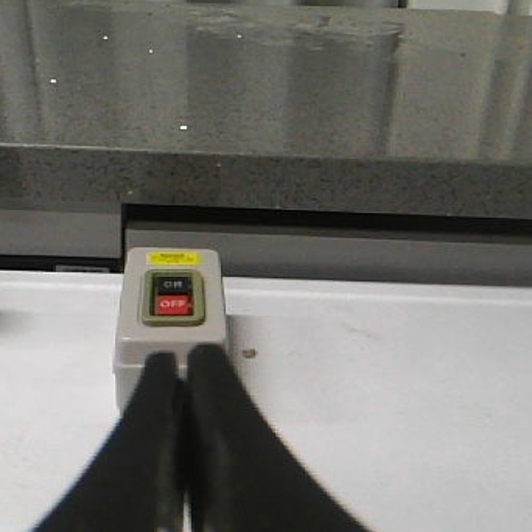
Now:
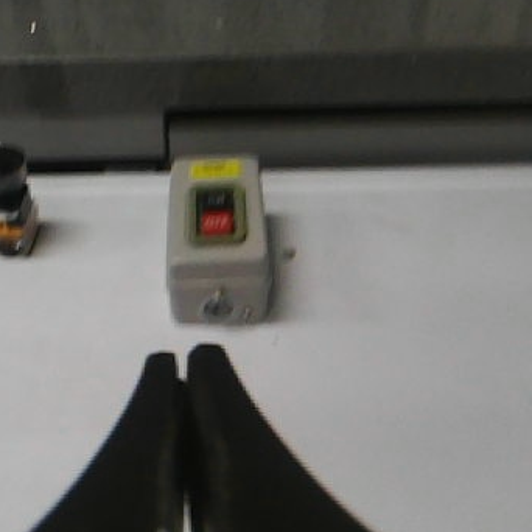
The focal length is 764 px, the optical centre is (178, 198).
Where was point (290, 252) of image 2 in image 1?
[250, 352]
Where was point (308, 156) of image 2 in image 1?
[269, 268]
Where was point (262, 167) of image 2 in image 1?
[220, 277]
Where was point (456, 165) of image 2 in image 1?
[420, 287]
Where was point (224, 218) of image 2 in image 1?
[182, 300]
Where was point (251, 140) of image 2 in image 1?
[212, 241]
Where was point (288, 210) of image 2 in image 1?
[250, 312]
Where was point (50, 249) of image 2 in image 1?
out of view
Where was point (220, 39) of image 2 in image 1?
[183, 139]
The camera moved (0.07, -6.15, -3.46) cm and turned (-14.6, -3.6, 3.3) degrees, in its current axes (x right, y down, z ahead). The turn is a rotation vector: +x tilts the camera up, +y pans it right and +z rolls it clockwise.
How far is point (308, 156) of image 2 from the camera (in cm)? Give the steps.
Same point in image 1: (269, 268)
Lens distortion: small
Corrected for the turn = (269, 268) rotated by (14.6, 3.6, -3.3) degrees = (318, 65)
Disparity in y = 65 - 156 = -91 px
Pixels from centre = 65 - 198 = -133 px
Depth = (focal length · move down - pixels from centre · move ahead) / disparity = (764 · (-6.15) - (-133) · (-3.46)) / (-91) = (-4698.6 - 460.18) / (-91) = -5158.78 / (-91) = 56.7 cm
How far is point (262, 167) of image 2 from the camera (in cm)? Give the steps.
Same point in image 1: (220, 277)
Lens distortion: small
Corrected for the turn = (220, 277) rotated by (14.6, 3.6, -3.3) degrees = (268, 77)
Disparity in y = 77 - 167 = -90 px
Pixels from centre = 77 - 198 = -121 px
Depth = (focal length · move down - pixels from centre · move ahead) / disparity = (764 · (-6.15) - (-121) · (-3.46)) / (-90) = (-4698.6 - 418.66) / (-90) = -5117.26 / (-90) = 56.9 cm
